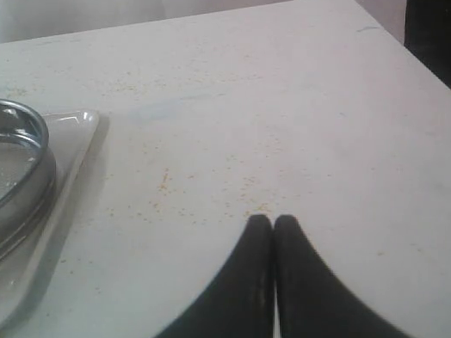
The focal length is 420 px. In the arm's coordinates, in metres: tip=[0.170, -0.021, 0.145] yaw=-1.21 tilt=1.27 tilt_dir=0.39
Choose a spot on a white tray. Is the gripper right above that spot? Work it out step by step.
White tray: at (20, 279)
Where the gripper would land: below the image
Error right in the image ≈ -0.182 m
Error up in the image ≈ 0.100 m
Image right, in the arm's axes = (cos(yaw), sin(yaw)) = (cos(-1.21), sin(-1.21)) = (0.353, -0.936)
Image up, in the arm's axes = (-sin(yaw), cos(yaw)) = (0.936, 0.353)
Move = error right · image right + error up · image up = -0.182 · (0.353, -0.936) + 0.100 · (0.936, 0.353) = (0.029, 0.206) m
Target = tip + move = (0.170, -0.021) + (0.029, 0.206) = (0.199, 0.185) m
Length of the move = √(0.029² + 0.206²) = 0.208 m
Lined up (within 0.02 m)? 0.208 ≥ 0.02, so no
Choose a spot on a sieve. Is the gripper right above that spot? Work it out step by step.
Sieve: at (21, 157)
Where the gripper would land: below the image
Error right in the image ≈ -0.238 m
Error up in the image ≈ 0.230 m
Image right, in the arm's axes = (cos(yaw), sin(yaw)) = (cos(-1.21), sin(-1.21)) = (0.353, -0.936)
Image up, in the arm's axes = (-sin(yaw), cos(yaw)) = (0.936, 0.353)
Move = error right · image right + error up · image up = -0.238 · (0.353, -0.936) + 0.230 · (0.936, 0.353) = (0.131, 0.304) m
Target = tip + move = (0.170, -0.021) + (0.131, 0.304) = (0.301, 0.283) m
Length of the move = √(0.131² + 0.304²) = 0.331 m
Lined up (within 0.02 m)? 0.331 ≥ 0.02, so no
